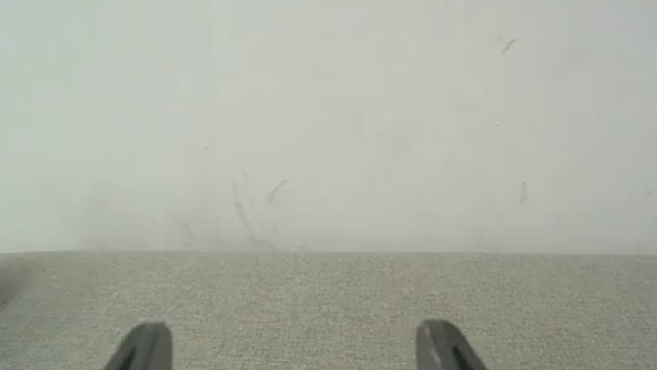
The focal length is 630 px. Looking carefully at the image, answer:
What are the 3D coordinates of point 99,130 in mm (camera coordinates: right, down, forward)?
(-208, -49, 571)

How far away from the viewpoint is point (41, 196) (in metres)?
0.61

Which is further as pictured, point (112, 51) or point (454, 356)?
point (112, 51)

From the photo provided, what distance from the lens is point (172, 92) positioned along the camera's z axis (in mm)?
547

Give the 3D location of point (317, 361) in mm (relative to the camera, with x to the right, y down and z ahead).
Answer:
(-6, 96, 332)

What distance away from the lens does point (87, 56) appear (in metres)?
0.54

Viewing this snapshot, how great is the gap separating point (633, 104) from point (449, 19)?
0.17 meters

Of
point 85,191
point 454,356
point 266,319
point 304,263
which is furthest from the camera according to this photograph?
point 85,191

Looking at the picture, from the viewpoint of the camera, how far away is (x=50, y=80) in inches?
21.82

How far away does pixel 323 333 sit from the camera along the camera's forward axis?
14.12 inches

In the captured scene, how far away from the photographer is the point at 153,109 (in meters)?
0.56

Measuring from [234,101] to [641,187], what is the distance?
358mm

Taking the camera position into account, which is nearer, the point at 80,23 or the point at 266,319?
the point at 266,319

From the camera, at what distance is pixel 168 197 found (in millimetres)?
596

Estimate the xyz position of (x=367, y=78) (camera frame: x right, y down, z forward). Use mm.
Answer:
(32, -87, 524)

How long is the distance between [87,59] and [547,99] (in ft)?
1.27

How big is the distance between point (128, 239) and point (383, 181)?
0.26 m

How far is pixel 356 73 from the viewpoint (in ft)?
1.72

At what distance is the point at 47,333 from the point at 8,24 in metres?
0.29

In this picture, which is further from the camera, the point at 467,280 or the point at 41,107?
the point at 41,107

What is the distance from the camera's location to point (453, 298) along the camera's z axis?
39.1 centimetres

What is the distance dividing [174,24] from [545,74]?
30.1 centimetres

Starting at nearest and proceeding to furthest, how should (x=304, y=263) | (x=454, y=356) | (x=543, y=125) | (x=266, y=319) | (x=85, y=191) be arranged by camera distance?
(x=454, y=356) → (x=266, y=319) → (x=304, y=263) → (x=543, y=125) → (x=85, y=191)
